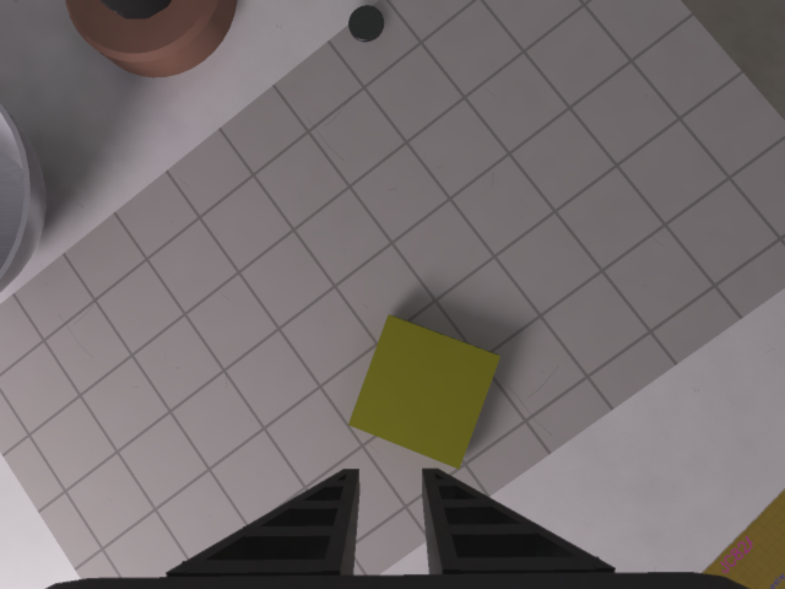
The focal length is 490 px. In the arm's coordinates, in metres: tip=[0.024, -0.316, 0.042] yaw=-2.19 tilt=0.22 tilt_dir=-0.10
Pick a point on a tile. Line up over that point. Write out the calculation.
Tile: pixel (423, 390)
Going straight down, the gripper lands at: (410, 413)
Gap right in the picture ≈ 0.007 m
Gap up in the picture ≈ 0.011 m
Picture right, in the arm's axes = (cos(yaw), sin(yaw)) = (cos(-2.19), sin(-2.19)) = (-0.580, -0.814)
Picture up, in the arm's axes = (-sin(yaw), cos(yaw)) = (0.814, -0.580)
Move = gap right × picture right + gap up × picture up = 0.007 × (-0.580, -0.814) + 0.011 × (0.814, -0.580) = (0.005, -0.012) m
Goal = tip + move = (0.024, -0.316) + (0.005, -0.012) = (0.029, -0.328) m
Length of the move = √(0.005² + (-0.012)²) = 0.013 m
Lined up to begin with (within 0.02 m)? 0.013 < 0.02, so yes
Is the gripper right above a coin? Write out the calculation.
Coin: pixel (366, 23)
Going straight down, the gripper lands at: (410, 413)
Gap right in the picture ≈ -0.022 m
Gap up in the picture ≈ 0.204 m
Picture right, in the arm's axes = (cos(yaw), sin(yaw)) = (cos(-2.19), sin(-2.19)) = (-0.580, -0.814)
Picture up, in the arm's axes = (-sin(yaw), cos(yaw)) = (0.814, -0.580)
Move = gap right × picture right + gap up × picture up = -0.022 × (-0.580, -0.814) + 0.204 × (0.814, -0.580) = (0.179, -0.100) m
Goal = tip + move = (0.024, -0.316) + (0.179, -0.100) = (0.203, -0.416) m
Length of the move = √(0.179² + (-0.100)²) = 0.205 m
Lined up (within 0.02 m)? 0.205 ≥ 0.02, so no
